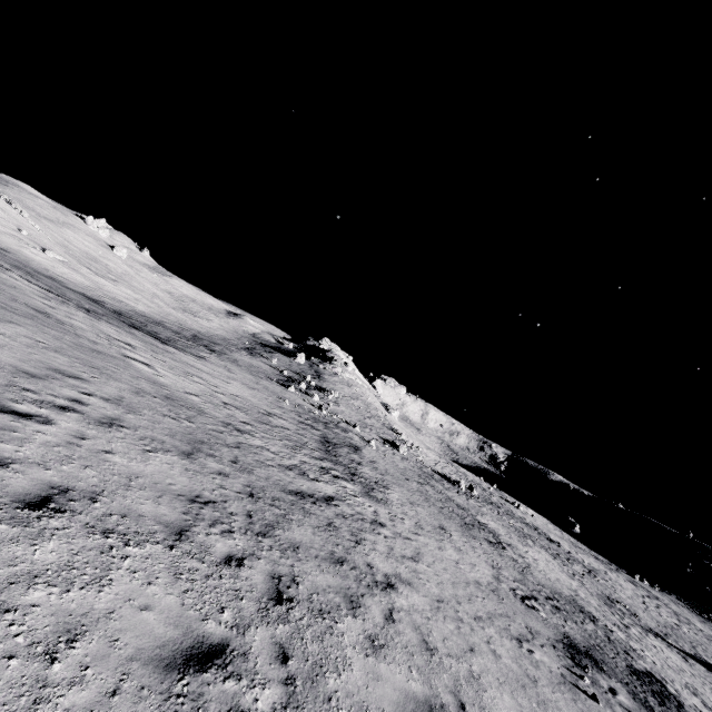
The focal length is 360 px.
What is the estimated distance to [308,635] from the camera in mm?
6047

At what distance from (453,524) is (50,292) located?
3019 cm

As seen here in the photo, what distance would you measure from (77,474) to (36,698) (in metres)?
3.94

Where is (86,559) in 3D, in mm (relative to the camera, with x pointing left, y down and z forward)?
(3499, 2633, 4617)

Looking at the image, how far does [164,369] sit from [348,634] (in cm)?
1656

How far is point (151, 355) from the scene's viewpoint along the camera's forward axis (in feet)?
68.4

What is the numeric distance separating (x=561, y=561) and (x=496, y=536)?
15.6 m

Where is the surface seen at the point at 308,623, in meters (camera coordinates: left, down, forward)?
(0.84, 4.78, 6.36)

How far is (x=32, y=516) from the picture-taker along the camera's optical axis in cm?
471

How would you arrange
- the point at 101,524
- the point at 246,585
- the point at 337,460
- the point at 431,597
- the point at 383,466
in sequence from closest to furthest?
the point at 101,524 → the point at 246,585 → the point at 431,597 → the point at 337,460 → the point at 383,466

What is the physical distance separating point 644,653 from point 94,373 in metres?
31.7

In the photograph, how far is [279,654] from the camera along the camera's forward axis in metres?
5.26

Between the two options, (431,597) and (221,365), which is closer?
(431,597)

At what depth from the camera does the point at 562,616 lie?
59.9 ft

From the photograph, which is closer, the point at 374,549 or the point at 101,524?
the point at 101,524

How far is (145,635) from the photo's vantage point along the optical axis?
4160 millimetres

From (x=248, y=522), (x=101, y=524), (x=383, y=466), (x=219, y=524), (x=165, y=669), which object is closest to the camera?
(x=165, y=669)

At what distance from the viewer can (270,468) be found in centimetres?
1390

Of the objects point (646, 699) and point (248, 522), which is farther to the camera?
point (646, 699)

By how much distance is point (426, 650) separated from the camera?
26.2 feet

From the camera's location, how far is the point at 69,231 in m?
70.0

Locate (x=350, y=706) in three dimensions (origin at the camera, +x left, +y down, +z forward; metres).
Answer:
(0.07, 5.06, 5.14)

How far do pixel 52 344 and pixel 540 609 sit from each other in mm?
23579
